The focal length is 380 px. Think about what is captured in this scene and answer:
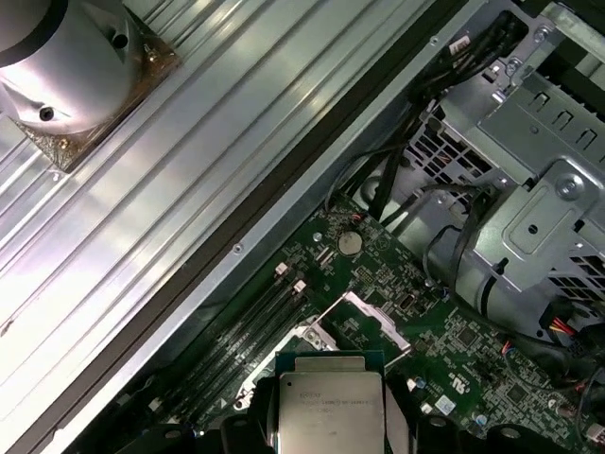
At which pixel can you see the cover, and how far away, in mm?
[364, 326], 311 mm

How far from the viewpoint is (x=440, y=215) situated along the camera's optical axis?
333 mm

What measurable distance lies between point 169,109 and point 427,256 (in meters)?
0.285

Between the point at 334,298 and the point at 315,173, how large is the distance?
163mm

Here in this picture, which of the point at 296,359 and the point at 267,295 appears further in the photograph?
the point at 267,295

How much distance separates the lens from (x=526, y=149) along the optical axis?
0.240 meters

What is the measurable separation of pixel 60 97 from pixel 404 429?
1.175ft

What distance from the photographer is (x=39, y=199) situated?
366mm

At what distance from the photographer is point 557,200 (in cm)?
23.5

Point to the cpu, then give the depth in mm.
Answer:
[330, 408], 149 mm

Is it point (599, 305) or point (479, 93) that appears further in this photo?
point (599, 305)

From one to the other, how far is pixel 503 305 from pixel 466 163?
0.449 feet

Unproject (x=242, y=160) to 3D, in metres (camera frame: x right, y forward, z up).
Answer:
(-0.057, 0.366, 0.070)

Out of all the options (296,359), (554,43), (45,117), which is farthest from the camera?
(45,117)

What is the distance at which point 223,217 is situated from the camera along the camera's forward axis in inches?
14.17

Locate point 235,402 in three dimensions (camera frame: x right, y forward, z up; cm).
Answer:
(-5.4, 30.6, -13.9)

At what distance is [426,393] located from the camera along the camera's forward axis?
0.993ft

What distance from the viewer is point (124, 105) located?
363 mm

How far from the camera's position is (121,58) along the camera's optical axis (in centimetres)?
33.7
